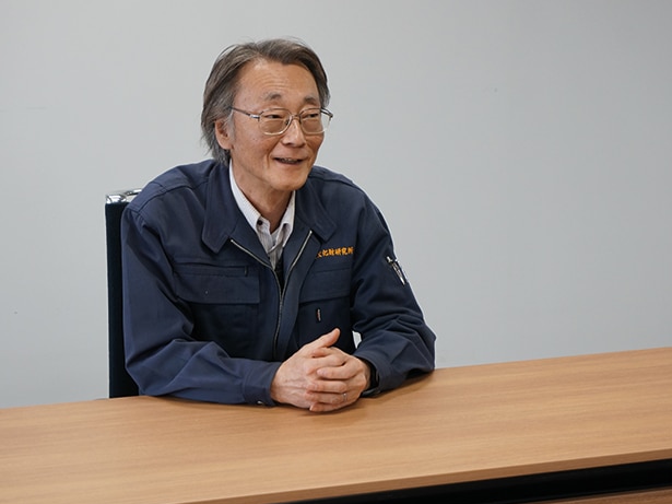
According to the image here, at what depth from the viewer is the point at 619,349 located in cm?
412

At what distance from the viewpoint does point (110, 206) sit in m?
2.14

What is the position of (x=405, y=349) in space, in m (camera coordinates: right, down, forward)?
(0.15, 0.21, 2.06)

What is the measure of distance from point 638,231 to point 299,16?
66.6 inches

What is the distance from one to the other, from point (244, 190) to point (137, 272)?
330mm

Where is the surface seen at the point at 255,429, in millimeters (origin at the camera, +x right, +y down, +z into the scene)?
(-149, 325, 1766)

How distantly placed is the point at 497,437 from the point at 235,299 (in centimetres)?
71

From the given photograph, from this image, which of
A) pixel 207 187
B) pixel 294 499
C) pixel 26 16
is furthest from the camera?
pixel 26 16

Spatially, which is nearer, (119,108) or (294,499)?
(294,499)

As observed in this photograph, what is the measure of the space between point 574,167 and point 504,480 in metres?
2.62

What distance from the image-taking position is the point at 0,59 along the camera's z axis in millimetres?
3473

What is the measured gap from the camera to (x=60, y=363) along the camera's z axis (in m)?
3.69

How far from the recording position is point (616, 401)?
1.85 metres

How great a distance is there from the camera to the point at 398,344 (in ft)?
6.76

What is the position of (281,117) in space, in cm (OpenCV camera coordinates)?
(-12, -30, 212)

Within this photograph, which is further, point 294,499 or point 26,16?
point 26,16

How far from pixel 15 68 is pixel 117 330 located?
1.71 m

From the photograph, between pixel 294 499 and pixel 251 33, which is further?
pixel 251 33

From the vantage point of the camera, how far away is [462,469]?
1543mm

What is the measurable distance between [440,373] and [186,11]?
2.03m

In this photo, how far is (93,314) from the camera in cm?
367

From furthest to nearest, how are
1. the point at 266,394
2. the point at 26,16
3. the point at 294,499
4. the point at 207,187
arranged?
the point at 26,16, the point at 207,187, the point at 266,394, the point at 294,499

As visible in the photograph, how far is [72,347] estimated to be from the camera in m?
3.68
